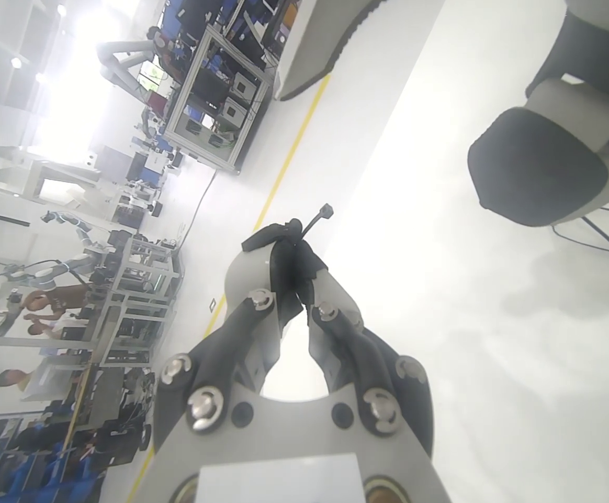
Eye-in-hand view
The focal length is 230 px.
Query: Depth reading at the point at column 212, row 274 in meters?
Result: ~2.7 m
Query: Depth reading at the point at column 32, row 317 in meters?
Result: ~3.2 m
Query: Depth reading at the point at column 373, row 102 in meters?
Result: ~1.5 m
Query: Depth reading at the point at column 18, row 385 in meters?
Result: ~2.9 m
